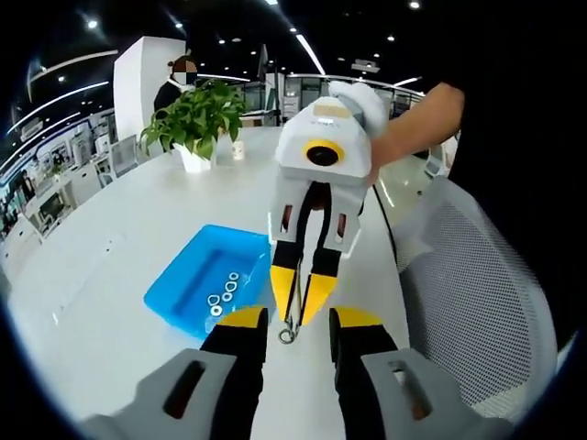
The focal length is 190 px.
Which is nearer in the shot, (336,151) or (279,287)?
(336,151)

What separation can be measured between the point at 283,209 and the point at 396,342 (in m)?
0.213

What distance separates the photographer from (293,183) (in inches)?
6.88

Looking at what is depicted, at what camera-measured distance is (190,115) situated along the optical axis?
459mm

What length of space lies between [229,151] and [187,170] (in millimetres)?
290

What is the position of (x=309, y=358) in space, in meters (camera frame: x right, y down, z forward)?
(0.014, 0.155, 0.176)

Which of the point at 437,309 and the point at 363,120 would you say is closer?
the point at 363,120

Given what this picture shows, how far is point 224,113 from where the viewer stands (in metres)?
0.525

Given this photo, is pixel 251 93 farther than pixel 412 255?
Yes

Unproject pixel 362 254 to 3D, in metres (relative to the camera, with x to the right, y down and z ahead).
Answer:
(0.114, 0.059, 0.319)

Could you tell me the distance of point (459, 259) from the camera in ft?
0.649

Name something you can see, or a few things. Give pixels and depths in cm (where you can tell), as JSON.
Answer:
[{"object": "mesh office chair", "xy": [477, 293]}, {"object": "container", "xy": [197, 266], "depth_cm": 26.7}, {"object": "washer", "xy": [286, 336]}]

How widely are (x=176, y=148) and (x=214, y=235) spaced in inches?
20.54

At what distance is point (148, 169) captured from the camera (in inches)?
29.29

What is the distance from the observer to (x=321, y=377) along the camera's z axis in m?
0.156

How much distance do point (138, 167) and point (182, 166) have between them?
407mm

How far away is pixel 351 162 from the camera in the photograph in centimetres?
13.5

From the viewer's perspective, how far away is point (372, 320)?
0.085 metres
